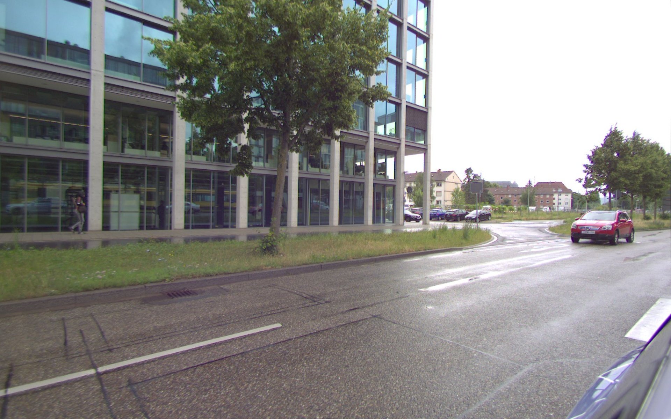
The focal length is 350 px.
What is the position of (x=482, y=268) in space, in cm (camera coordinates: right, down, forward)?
(384, 153, 878)

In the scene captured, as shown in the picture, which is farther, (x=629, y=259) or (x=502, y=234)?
(x=502, y=234)

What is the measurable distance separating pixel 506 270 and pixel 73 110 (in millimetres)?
20230

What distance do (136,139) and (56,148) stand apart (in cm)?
1128

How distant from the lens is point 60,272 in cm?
695

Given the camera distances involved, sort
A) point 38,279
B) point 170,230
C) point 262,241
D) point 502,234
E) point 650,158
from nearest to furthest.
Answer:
1. point 38,279
2. point 262,241
3. point 170,230
4. point 502,234
5. point 650,158

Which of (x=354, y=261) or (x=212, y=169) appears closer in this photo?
(x=354, y=261)

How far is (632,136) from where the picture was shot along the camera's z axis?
3481 cm

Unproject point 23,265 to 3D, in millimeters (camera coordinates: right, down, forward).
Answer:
(-7036, 1320, 7953)

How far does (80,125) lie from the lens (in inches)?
687

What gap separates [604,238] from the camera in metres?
16.0

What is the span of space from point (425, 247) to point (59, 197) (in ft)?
57.0

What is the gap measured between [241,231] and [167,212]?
15.9 feet

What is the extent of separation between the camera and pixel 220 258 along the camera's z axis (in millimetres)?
9013

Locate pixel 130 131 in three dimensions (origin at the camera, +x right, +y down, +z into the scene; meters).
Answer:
(-16.17, -5.72, 27.92)

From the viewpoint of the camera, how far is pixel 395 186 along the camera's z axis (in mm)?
33360

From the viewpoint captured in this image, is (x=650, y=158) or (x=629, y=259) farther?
(x=650, y=158)

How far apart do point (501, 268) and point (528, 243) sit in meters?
8.69

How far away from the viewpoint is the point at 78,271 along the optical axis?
23.2 ft

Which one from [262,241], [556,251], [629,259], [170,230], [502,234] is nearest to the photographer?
[262,241]

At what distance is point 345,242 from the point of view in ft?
44.7

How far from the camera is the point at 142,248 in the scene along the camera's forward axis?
1037 centimetres

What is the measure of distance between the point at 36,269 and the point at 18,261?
1313 mm
